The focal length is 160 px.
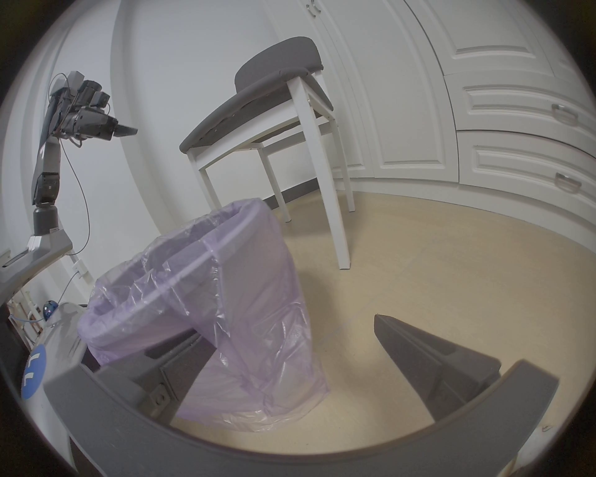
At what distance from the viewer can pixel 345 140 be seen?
0.764m

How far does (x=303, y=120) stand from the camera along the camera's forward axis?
248 millimetres

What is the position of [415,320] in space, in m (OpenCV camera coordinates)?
(0.197, 0.135, 0.213)

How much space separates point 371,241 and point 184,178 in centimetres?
109.4

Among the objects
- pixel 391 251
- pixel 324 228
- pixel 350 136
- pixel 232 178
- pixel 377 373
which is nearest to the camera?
pixel 377 373

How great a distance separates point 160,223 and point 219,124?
0.707 m

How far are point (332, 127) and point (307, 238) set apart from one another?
0.430 metres

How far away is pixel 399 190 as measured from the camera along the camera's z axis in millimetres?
654

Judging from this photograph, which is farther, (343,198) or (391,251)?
(343,198)

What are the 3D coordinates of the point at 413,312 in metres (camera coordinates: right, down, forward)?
(0.200, 0.128, 0.227)

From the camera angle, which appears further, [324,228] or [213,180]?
[213,180]

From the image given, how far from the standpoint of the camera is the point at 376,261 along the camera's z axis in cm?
37.4

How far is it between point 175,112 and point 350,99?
104.9 cm

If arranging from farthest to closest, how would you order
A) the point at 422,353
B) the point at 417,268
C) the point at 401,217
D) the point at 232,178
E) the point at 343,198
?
the point at 232,178, the point at 343,198, the point at 401,217, the point at 417,268, the point at 422,353

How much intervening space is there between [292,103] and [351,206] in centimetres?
50.7

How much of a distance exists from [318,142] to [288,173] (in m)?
0.943

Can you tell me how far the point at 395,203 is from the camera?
1.998ft

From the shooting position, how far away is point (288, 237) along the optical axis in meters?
0.667

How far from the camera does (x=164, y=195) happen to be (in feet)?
2.714

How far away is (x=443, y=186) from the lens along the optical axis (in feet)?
1.514

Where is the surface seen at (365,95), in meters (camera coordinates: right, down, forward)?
(0.292, -0.615, 0.517)

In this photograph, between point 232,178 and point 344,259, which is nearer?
point 344,259

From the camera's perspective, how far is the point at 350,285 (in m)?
0.337
